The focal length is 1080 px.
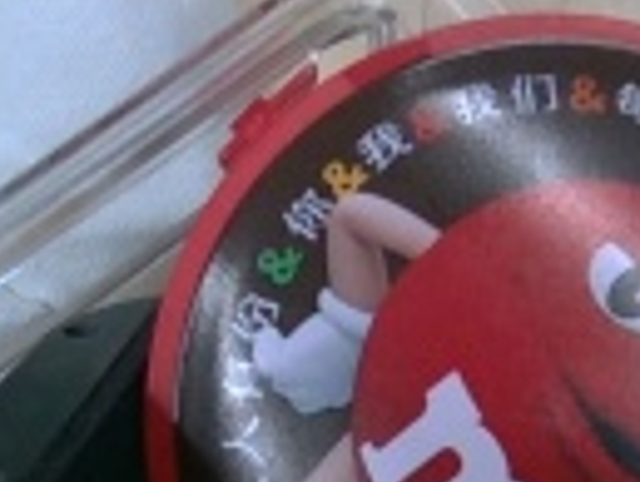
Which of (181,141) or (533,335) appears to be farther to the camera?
(181,141)

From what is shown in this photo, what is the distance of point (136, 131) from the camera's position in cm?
14.2

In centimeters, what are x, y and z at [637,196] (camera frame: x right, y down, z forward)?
(2.2, -0.3, 7.2)

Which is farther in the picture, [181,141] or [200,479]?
[181,141]

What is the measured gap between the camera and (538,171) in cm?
7.3

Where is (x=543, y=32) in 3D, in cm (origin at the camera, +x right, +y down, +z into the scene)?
(1.6, -1.4, 7.4)

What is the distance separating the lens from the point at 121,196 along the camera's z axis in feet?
0.467

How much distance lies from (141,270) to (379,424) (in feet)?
0.264

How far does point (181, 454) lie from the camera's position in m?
0.074

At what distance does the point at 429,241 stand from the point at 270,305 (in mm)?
12

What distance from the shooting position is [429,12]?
6.75 inches

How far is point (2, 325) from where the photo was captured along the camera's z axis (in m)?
0.142

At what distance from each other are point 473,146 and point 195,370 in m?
0.024

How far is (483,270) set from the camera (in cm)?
7.2

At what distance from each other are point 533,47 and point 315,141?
1.6 cm

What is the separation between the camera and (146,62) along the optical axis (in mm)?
143

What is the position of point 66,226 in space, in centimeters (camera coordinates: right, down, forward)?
(-3.2, -0.2, 14.2)

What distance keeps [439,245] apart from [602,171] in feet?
0.041

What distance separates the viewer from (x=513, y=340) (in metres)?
0.071
